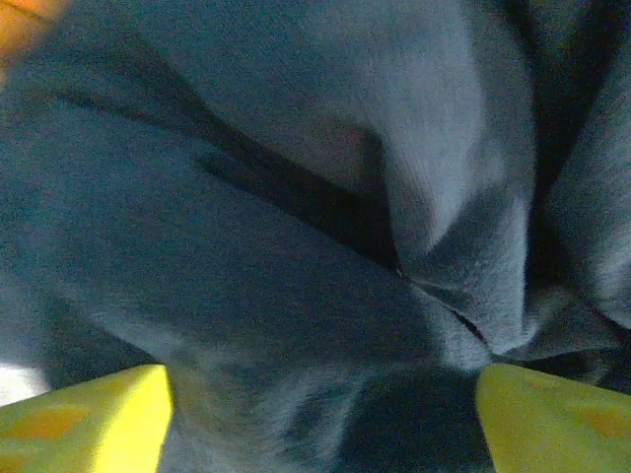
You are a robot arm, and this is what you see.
Which is at less depth: the point at (x=175, y=214) or the point at (x=119, y=411)?
1) the point at (x=119, y=411) 2) the point at (x=175, y=214)

1

Looking at this photo, what's the depth of the point at (x=219, y=416)?
1) 0.25 m 2) 0.42 m 3) 0.09 m 4) 0.15 m

3

the depth at the point at (x=222, y=387)?
1) 0.16 m 2) 0.05 m 3) 0.09 m

3

If you measured straight from the point at (x=78, y=228) to the point at (x=119, y=411) with a ruler, what would you get?
1) 0.11 m 2) 0.22 m 3) 0.02 m 4) 0.05 m

4

I'd like the distance from the camera to the point at (x=78, y=228).
1) 0.20 m 2) 0.10 m

2

